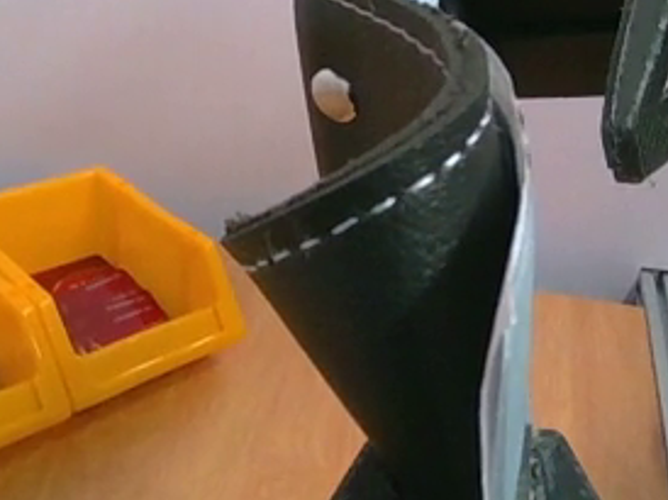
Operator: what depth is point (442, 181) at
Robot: 70 mm
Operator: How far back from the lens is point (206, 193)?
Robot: 818 mm
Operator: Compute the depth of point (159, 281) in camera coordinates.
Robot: 684 mm
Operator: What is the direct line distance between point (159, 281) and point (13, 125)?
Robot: 240 mm
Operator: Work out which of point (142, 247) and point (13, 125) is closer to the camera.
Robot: point (142, 247)
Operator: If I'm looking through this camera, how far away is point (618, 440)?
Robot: 609 mm
